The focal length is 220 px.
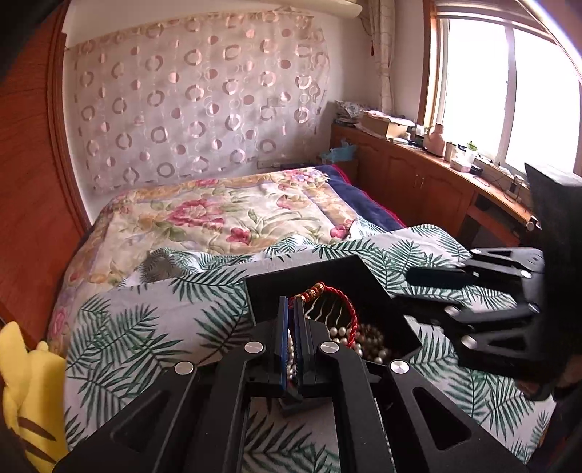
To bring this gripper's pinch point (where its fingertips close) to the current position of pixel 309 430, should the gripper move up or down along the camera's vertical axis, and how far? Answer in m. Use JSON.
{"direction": "down", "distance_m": 0.127}

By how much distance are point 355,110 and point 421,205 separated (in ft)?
3.668

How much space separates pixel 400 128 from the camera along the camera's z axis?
4.731 feet

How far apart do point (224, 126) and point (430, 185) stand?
1671 mm

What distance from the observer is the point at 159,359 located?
189 millimetres

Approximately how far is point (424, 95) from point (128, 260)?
7.524ft

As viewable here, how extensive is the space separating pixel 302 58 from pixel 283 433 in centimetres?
227.1

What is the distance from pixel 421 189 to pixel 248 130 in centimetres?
148.6

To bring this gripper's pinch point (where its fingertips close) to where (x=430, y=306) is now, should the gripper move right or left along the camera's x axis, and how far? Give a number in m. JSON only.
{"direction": "right", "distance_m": 0.085}

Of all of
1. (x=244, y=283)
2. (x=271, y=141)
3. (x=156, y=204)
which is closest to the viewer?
(x=244, y=283)

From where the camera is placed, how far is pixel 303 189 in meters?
1.209

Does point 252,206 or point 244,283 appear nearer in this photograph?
point 244,283

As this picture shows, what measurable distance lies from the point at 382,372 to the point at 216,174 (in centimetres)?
208.8

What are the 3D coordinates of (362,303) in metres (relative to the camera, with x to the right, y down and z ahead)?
(0.081, 0.064, 0.240)

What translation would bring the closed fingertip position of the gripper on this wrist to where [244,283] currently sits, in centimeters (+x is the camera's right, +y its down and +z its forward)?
(-4.3, -0.1, 7.8)

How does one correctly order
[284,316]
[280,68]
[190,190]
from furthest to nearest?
[280,68], [190,190], [284,316]

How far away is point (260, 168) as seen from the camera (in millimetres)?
2036

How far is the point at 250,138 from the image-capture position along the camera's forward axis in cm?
181.5

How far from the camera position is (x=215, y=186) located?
1.196 m

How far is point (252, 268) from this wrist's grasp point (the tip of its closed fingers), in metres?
0.183

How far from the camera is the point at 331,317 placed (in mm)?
232

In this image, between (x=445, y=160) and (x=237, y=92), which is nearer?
(x=445, y=160)

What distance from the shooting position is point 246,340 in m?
0.220

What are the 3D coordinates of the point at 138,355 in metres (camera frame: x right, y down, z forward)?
(-0.172, 0.121, 0.187)

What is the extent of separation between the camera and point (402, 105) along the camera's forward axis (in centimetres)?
158.1

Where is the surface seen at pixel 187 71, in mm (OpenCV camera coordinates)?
(-821, -1407, 1227)

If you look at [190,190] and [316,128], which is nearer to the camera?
[190,190]
